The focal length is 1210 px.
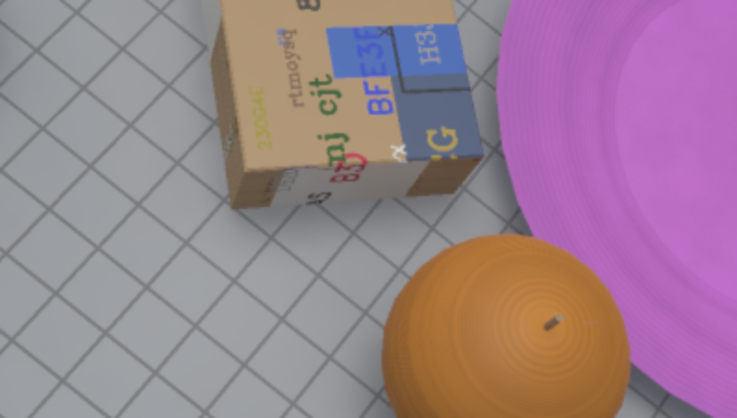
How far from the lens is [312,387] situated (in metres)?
0.43

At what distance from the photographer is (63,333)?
414mm

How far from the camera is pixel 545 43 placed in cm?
48.8

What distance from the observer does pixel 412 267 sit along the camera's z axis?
1.490 ft

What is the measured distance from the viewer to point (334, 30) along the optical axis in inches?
17.29

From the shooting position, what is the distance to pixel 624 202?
1.573 feet

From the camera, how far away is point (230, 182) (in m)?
0.44
